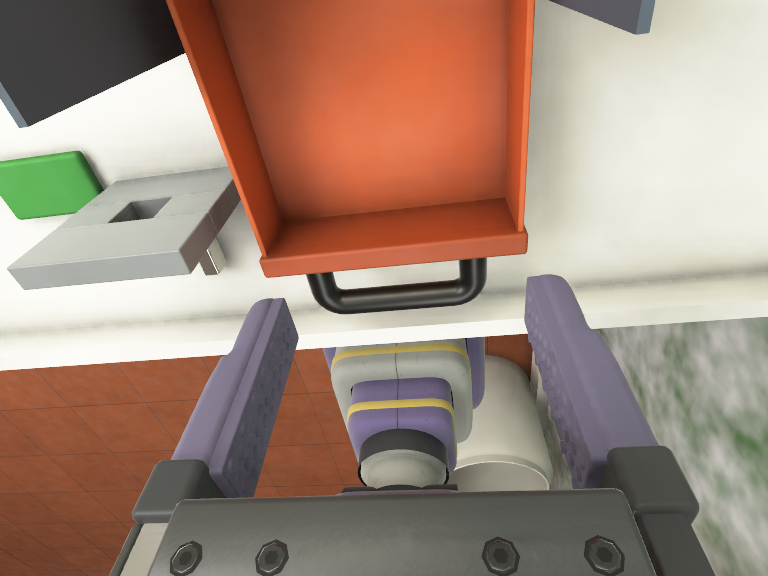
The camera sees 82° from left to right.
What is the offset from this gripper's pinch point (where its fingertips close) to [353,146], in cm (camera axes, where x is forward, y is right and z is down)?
(11.1, -2.3, -8.4)

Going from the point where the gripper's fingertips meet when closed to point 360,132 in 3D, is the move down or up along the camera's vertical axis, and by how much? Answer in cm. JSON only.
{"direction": "up", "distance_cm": 9.0}

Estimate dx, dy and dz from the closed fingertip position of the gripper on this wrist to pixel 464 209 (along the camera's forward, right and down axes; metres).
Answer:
(0.120, 0.040, -0.051)

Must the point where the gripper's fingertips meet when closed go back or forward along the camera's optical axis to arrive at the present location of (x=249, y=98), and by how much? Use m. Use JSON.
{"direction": "forward", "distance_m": 0.098}

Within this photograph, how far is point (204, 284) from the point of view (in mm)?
340

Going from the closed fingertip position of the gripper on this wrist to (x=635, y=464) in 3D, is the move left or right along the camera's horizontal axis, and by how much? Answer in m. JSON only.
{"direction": "right", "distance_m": 0.036}

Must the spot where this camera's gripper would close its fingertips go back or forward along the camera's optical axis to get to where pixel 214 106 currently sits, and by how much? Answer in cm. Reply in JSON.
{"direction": "forward", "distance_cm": 6.6}

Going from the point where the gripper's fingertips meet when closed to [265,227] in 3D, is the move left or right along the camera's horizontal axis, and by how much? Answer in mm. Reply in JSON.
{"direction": "left", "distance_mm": 72}

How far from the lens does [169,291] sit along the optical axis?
0.346 meters

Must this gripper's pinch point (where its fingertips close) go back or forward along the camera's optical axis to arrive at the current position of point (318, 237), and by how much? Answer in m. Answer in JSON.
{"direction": "forward", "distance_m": 0.120}

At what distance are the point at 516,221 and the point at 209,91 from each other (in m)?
0.157

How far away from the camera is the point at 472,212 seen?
24.6 cm

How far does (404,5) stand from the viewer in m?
0.200

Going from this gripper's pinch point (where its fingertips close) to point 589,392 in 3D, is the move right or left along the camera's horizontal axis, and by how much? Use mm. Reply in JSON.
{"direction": "right", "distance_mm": 35}

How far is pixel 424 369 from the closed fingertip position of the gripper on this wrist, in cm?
48.4

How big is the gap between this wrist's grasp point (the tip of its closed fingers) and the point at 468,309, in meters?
0.199

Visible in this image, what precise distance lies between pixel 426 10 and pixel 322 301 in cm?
16.0

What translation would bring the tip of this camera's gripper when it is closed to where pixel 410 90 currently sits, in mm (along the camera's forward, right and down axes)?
(92, 7, -106)

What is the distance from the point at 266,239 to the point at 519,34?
156mm

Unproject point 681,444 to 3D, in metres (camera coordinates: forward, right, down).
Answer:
(0.607, 0.411, 0.216)
